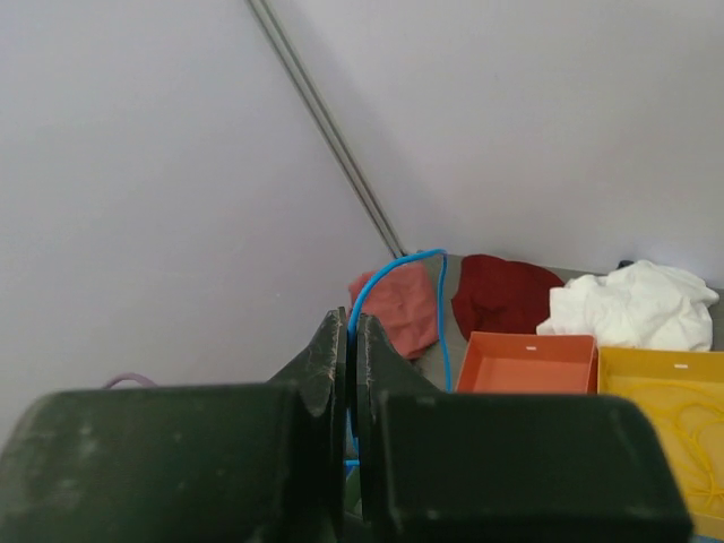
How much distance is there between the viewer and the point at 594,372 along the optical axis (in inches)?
23.59

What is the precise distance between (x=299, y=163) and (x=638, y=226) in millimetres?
607

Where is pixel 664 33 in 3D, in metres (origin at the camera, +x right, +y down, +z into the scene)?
(0.321, -0.254, 0.468)

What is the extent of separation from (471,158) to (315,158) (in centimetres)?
32.6

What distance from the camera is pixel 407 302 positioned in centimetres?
83.4

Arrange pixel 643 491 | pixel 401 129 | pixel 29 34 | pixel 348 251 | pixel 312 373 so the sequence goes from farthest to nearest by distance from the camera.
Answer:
pixel 348 251 → pixel 401 129 → pixel 29 34 → pixel 312 373 → pixel 643 491

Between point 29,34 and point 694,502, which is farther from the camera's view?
point 29,34

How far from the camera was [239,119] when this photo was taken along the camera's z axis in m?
0.793

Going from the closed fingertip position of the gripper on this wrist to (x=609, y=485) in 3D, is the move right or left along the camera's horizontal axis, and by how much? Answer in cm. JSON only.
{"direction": "right", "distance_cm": 1.9}

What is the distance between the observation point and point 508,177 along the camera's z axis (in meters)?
0.740

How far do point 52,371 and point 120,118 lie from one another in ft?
1.300

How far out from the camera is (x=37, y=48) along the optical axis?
59.4 cm

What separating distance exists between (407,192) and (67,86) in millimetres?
608

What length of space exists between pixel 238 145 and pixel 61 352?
440 millimetres

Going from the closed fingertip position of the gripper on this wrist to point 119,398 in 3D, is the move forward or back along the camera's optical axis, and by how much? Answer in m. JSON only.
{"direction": "back", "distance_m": 0.115}

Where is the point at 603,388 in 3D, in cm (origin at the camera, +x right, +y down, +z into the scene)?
(32.4, 15.9, 59.4)

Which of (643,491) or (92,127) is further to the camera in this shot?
(92,127)

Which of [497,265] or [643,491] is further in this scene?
[497,265]

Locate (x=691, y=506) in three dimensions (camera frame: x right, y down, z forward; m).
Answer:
(0.361, 0.259, 0.483)

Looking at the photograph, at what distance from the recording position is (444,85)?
2.242ft

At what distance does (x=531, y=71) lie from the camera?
585 millimetres

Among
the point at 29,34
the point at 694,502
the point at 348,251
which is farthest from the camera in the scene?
the point at 348,251

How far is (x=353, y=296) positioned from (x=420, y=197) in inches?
10.10

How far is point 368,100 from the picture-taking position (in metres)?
0.805

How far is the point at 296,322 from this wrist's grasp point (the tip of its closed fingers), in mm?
810

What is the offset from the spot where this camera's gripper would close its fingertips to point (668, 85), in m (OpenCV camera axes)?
(0.351, -0.230, 0.351)

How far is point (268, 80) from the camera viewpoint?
2.693 feet
